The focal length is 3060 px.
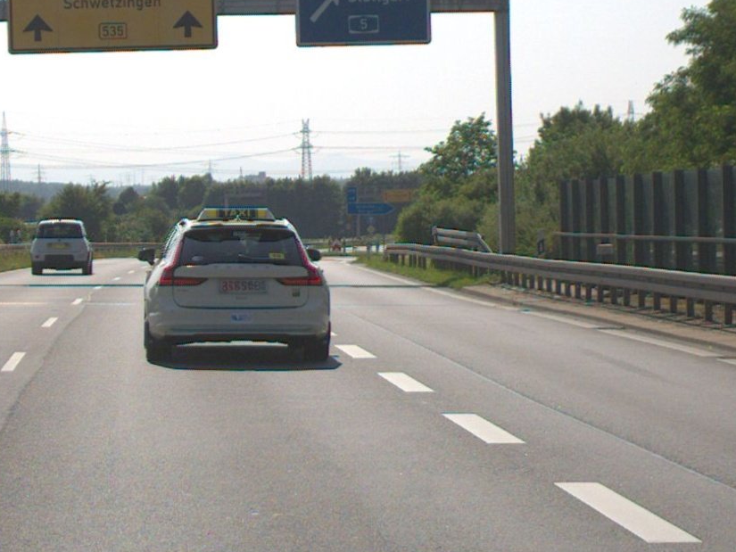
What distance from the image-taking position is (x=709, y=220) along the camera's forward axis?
1880 inches

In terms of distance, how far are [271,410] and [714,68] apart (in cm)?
5718

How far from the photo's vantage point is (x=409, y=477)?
17853 mm

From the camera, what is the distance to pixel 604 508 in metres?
15.9

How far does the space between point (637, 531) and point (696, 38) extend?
213ft

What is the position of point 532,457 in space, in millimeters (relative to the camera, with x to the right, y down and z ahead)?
(1034, 1138, 19403)

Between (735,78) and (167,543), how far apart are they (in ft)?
214

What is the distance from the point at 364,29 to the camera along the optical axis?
251ft

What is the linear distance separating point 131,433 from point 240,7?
183 ft

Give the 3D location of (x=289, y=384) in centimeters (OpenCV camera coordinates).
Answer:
(-70, 96, 2725)

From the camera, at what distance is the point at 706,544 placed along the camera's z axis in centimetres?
1428

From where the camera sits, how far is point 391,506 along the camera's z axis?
1604 centimetres

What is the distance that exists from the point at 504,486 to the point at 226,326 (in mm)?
12052

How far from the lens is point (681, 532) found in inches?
582

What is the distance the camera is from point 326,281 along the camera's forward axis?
29.4 meters

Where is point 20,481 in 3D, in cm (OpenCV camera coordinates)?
(-198, 116, 1736)

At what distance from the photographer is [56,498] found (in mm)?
16201

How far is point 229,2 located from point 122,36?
280 cm
